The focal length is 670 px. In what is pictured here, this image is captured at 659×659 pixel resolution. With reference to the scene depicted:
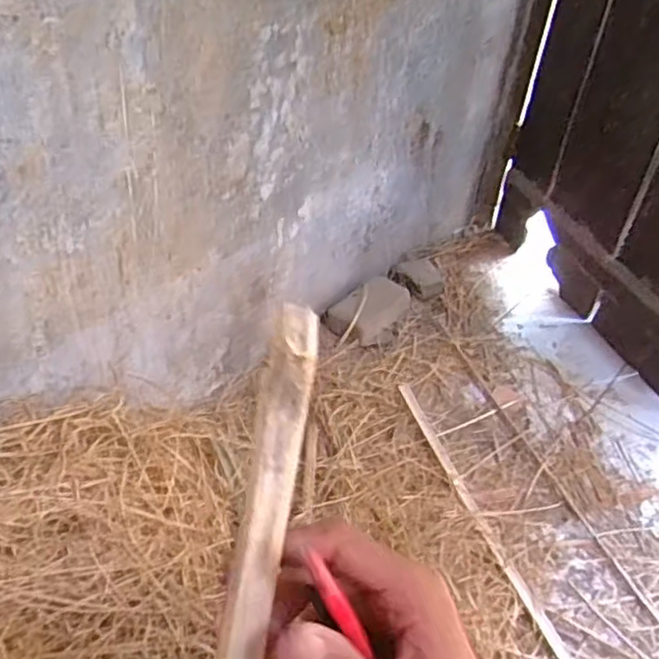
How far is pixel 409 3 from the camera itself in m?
1.24

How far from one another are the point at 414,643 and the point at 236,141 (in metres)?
0.92

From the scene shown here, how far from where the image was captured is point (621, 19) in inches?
53.99

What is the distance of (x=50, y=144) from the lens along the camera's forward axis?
32.38 inches

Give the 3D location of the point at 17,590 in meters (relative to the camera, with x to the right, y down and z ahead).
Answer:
(-0.384, 0.322, 0.821)

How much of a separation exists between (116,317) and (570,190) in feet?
3.60

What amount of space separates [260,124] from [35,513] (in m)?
0.67

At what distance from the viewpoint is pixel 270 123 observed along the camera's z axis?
1.10 m

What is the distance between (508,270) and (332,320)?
610 millimetres

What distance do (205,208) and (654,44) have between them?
94.2cm

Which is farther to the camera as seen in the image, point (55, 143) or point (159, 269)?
point (159, 269)

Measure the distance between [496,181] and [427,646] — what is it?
170.1cm

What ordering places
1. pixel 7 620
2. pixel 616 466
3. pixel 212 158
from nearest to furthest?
pixel 7 620, pixel 212 158, pixel 616 466

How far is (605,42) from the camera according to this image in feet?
4.66

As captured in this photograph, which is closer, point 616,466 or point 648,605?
point 648,605

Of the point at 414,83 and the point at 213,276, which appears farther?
the point at 414,83

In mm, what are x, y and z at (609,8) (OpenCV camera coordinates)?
(589, -677, 1403)

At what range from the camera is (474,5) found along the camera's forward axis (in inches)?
54.71

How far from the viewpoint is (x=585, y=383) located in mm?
1474

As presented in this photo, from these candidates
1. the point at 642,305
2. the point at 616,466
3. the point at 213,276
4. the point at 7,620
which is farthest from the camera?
the point at 642,305

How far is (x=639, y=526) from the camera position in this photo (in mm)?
1178

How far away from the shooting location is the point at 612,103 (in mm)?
1423

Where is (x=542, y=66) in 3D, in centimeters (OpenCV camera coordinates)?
(51.4, -63.5, 160.7)
